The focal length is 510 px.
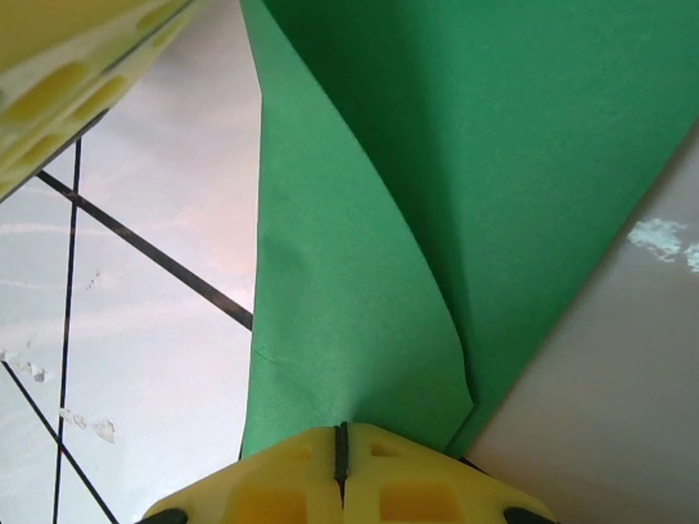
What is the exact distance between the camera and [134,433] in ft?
0.502

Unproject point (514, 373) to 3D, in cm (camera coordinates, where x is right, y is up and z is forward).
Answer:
(2.4, -1.6, 7.4)

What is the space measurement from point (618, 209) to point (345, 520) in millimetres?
51

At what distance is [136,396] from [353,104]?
112 mm

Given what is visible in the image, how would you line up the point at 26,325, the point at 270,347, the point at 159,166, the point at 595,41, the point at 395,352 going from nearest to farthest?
1. the point at 595,41
2. the point at 395,352
3. the point at 270,347
4. the point at 159,166
5. the point at 26,325

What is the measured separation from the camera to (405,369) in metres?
0.085

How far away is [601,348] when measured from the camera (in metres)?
0.067

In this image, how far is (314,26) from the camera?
90mm

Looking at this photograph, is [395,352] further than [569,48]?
Yes

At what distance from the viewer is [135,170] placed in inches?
5.42

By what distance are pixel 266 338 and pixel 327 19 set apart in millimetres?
63

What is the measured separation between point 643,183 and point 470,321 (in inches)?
1.16

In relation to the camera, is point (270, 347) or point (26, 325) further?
point (26, 325)

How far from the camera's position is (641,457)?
2.56 inches

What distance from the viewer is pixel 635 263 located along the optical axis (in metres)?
0.064

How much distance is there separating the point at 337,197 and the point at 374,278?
0.016 meters

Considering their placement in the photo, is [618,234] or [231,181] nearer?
[618,234]

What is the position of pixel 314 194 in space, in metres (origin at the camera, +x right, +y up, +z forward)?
(-0.007, 0.012, 0.094)

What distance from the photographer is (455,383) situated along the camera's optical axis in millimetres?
80

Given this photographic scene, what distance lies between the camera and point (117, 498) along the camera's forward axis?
0.166 meters

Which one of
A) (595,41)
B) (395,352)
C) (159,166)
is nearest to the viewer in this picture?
(595,41)

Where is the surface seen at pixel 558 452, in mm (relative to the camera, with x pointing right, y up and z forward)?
(29, -27, 72)

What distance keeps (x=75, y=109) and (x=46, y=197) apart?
14.3cm
